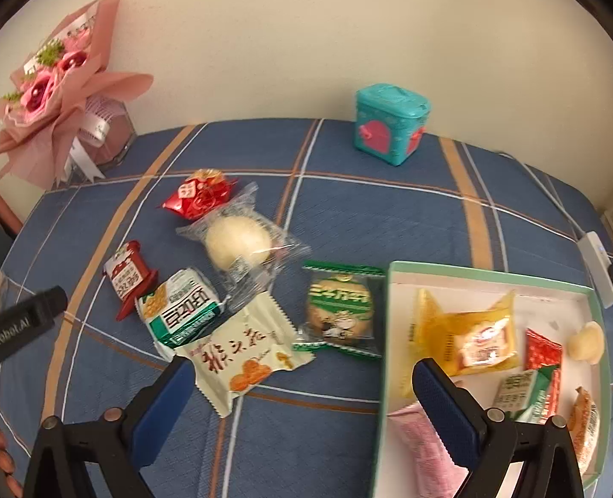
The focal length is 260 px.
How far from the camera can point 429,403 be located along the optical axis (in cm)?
7.9

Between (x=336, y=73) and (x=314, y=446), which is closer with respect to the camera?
(x=314, y=446)

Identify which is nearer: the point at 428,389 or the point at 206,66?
the point at 428,389

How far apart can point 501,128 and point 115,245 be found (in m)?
0.60

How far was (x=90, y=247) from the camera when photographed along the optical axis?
262mm

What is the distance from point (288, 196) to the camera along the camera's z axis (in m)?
0.28

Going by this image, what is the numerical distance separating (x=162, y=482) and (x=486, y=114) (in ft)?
1.99

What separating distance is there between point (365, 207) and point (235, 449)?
24.9 centimetres

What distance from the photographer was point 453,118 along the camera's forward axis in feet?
1.10

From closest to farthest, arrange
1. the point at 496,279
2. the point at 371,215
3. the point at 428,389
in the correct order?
the point at 428,389, the point at 496,279, the point at 371,215

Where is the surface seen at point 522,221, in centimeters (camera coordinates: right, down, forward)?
(28.1, -4.7, 25.5)

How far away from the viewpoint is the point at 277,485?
0.13 metres

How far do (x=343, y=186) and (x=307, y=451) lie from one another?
10.08 inches

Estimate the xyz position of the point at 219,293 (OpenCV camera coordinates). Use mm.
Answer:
(-76, 38, 219)

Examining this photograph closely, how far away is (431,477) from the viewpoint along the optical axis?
0.10m

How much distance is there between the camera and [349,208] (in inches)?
10.42

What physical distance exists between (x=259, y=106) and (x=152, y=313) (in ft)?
1.17

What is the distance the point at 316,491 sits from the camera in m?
0.12

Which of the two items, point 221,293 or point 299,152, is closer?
point 221,293

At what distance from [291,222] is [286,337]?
0.378 ft

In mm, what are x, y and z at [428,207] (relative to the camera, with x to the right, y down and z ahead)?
(132, -48, 263)

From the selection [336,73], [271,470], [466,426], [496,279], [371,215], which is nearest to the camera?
[466,426]

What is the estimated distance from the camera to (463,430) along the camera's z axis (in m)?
0.06
